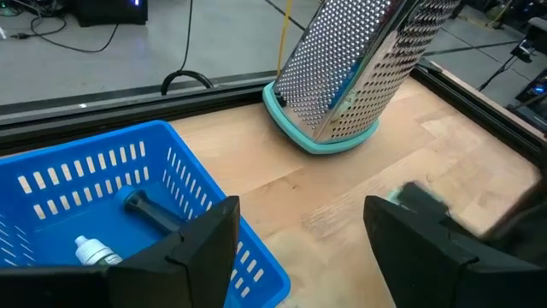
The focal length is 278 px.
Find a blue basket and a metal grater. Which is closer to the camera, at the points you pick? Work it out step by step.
Blue basket: at (103, 188), depth ~ 20.6 cm
Metal grater: at (359, 69), depth ~ 24.3 cm
Comparison: 20.6 < 24.3
Closer: blue basket
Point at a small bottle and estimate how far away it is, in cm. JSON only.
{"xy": [94, 251], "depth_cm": 17.1}
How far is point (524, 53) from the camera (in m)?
0.890
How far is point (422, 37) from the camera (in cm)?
24.8
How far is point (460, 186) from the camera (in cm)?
37.0
